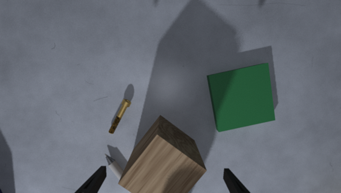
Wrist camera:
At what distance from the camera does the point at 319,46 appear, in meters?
approx. 0.172 m
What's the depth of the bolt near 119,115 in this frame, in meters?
approx. 0.171 m
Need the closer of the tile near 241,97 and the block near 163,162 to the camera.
the block
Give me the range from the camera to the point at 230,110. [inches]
approx. 6.7 in
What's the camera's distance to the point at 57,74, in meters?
approx. 0.171 m
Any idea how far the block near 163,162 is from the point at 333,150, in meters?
approx. 0.207 m
